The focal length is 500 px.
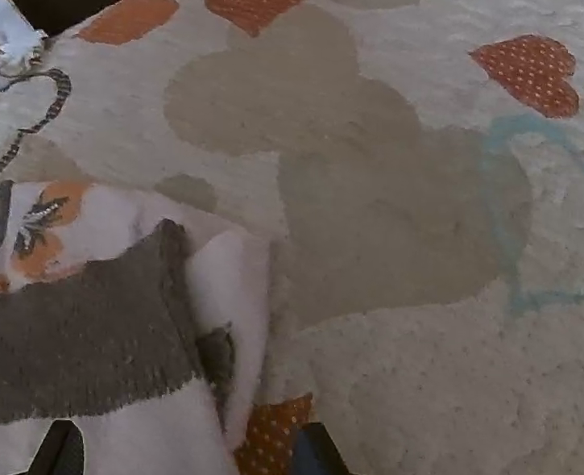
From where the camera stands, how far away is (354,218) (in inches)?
8.35

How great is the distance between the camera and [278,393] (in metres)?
0.179

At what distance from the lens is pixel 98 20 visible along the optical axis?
1.249 feet

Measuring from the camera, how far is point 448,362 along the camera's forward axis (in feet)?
0.558

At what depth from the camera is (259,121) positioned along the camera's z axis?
0.254 meters

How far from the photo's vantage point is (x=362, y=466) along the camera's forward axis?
156 millimetres

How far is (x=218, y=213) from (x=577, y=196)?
0.166 m

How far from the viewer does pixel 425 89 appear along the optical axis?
23.9 centimetres

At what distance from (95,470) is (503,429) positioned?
0.139 metres

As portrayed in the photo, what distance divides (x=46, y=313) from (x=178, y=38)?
8.31 inches

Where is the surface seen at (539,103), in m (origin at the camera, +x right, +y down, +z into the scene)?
(0.125, -0.068, 0.220)

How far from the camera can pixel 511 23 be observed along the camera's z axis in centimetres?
25.0

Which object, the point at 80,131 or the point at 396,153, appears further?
the point at 80,131

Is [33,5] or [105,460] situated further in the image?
[33,5]

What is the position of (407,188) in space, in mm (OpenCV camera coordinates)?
(51, -22, 214)

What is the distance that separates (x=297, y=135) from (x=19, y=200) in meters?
0.163

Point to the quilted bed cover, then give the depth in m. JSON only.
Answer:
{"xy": [556, 392], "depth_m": 0.153}

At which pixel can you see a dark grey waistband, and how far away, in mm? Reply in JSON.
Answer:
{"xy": [2, 368], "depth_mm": 178}

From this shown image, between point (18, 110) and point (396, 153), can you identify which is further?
point (18, 110)
